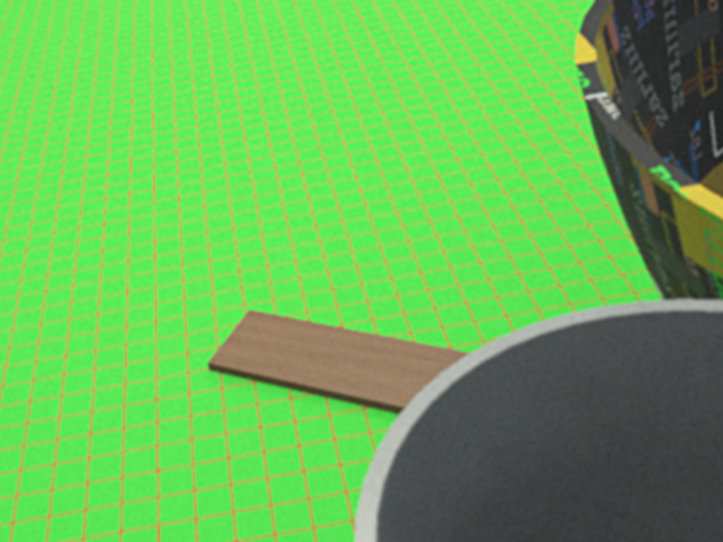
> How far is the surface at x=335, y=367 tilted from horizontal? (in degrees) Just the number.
0
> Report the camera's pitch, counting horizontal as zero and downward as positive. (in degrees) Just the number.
35
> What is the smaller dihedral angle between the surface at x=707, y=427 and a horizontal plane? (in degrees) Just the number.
90
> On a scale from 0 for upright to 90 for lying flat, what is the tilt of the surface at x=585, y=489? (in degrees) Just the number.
0
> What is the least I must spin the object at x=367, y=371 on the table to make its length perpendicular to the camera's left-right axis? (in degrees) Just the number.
63
